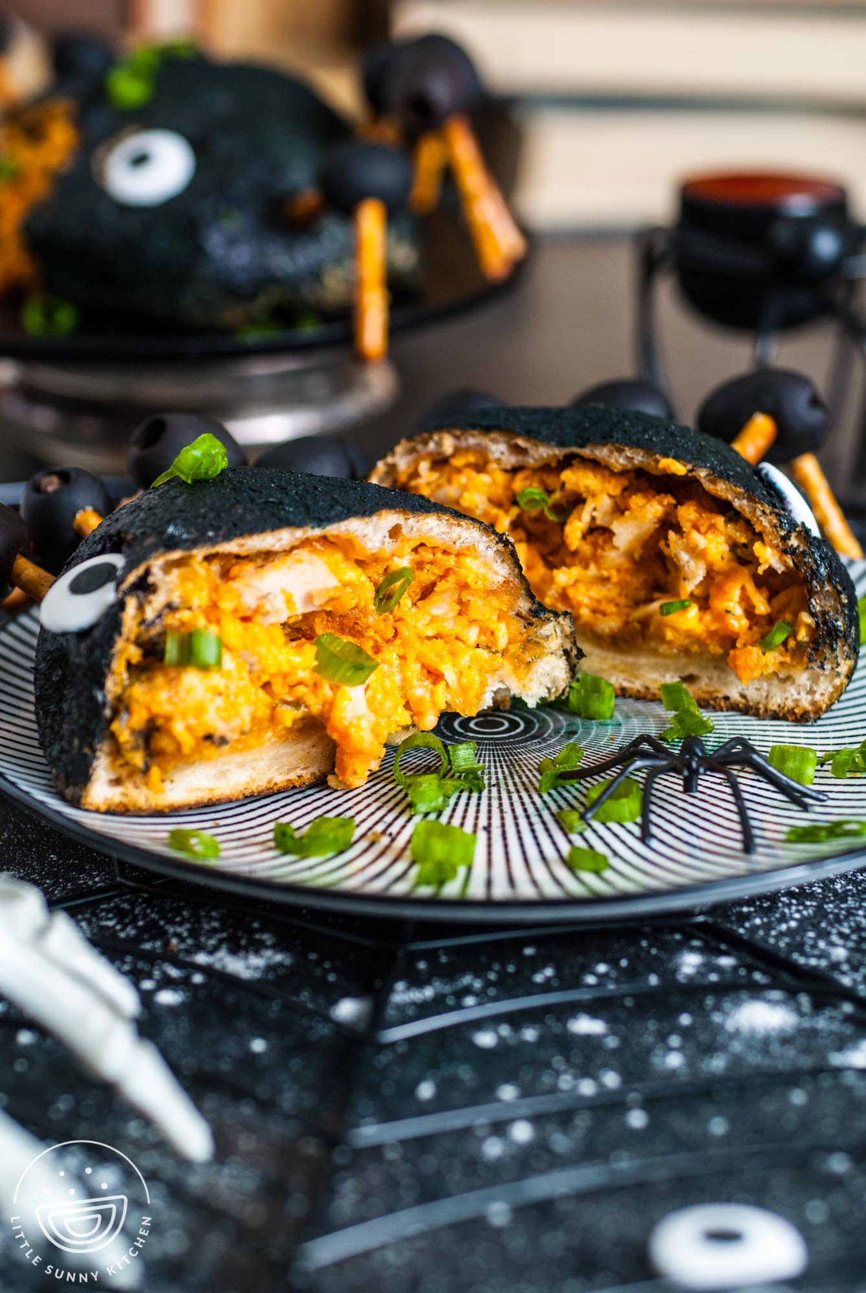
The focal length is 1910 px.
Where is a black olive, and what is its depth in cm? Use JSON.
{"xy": [776, 403], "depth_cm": 32.6}
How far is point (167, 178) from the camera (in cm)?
47.2
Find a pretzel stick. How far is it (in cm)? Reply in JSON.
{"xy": [371, 279], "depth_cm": 45.0}
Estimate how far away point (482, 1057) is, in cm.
23.6
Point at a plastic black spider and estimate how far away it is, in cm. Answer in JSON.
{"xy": [691, 774], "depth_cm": 26.7}
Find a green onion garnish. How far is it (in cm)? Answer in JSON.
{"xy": [442, 777], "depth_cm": 27.5}
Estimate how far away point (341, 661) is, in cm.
27.5
